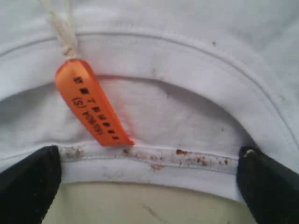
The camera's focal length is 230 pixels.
From the wrist camera, does the ribbed collar near (x=187, y=61) show up left or right of the gripper?
[1] left
[2] right
Answer: [2] right
What's the distance from the claw tips to the orange neck tag near (x=91, y=105)?
[1] 5.0 centimetres
[2] 2.7 centimetres
[3] 1.5 centimetres
[4] 9.3 centimetres
Answer: [1] 5.0 centimetres
Self-check: in my camera frame, up or down to aim at the ribbed collar near (x=187, y=61)?
[1] down
[2] up
Answer: [2] up
